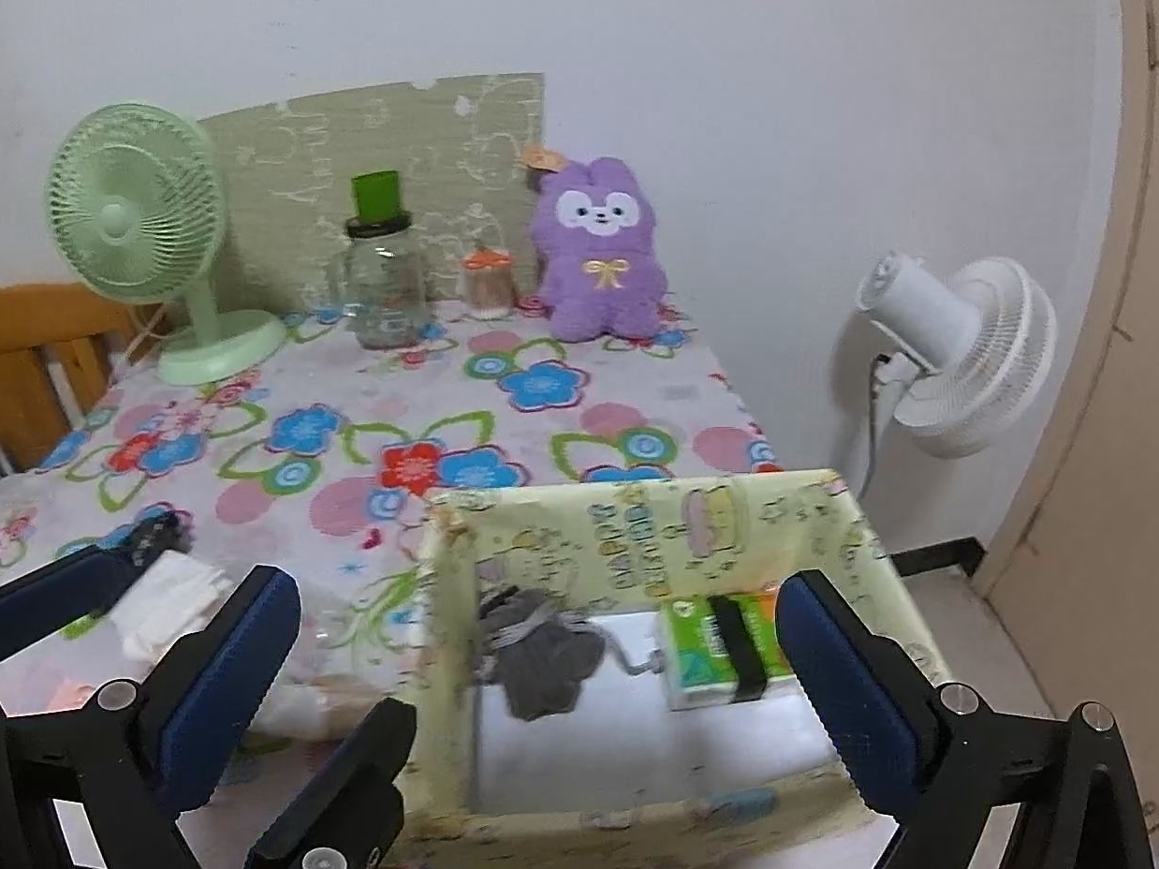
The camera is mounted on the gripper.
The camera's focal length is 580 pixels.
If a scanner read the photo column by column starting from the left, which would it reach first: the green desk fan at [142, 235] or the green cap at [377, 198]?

the green desk fan

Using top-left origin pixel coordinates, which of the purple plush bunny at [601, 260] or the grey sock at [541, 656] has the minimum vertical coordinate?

the purple plush bunny

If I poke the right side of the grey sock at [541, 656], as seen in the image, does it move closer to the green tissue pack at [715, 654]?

no

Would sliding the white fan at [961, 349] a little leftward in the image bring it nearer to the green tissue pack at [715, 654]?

yes

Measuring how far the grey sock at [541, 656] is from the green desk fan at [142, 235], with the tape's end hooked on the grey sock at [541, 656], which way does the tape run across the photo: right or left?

left

